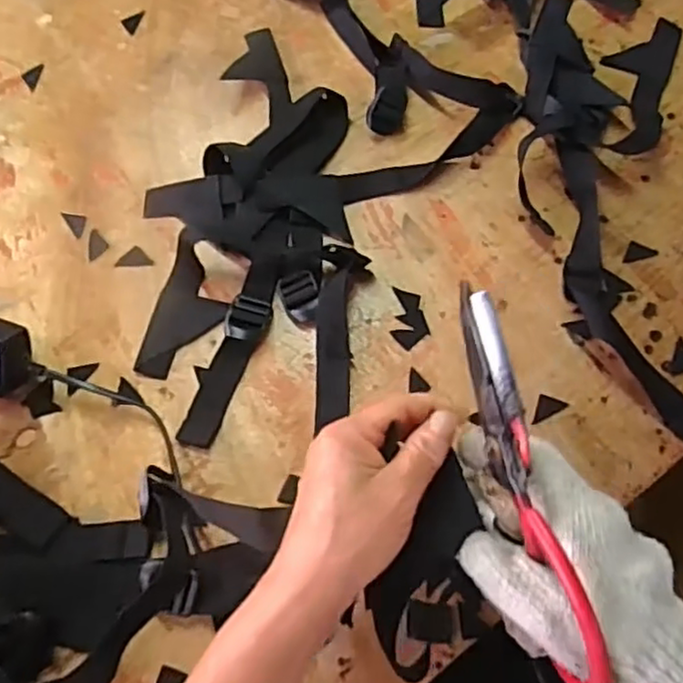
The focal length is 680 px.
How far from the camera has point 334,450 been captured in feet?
1.112

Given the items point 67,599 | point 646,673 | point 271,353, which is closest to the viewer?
point 646,673

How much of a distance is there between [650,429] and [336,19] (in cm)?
44.3

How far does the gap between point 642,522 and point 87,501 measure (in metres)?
0.582

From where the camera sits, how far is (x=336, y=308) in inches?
20.02

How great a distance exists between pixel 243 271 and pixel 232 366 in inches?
3.06

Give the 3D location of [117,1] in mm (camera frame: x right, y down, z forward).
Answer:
(-213, -325, 641)

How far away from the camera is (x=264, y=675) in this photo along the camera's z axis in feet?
1.035

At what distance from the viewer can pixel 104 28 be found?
0.629m

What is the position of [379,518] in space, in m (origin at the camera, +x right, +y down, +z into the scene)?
(0.018, 0.080, 0.321)

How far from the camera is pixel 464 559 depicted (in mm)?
346

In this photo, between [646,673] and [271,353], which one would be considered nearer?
[646,673]

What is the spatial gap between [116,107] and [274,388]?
296 mm

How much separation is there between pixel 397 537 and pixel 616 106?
0.426 metres

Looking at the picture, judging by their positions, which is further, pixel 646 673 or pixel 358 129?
pixel 358 129

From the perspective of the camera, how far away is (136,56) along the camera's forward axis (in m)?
0.618

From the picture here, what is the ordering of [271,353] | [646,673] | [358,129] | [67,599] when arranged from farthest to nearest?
[358,129] → [271,353] → [67,599] → [646,673]

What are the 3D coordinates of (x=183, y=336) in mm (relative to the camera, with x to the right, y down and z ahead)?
(-118, -5, 527)

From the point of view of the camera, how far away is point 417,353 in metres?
0.517

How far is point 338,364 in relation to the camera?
0.512 metres

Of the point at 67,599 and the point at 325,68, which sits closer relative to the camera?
the point at 67,599

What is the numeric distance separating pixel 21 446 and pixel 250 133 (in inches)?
11.89

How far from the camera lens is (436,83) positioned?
0.575 metres
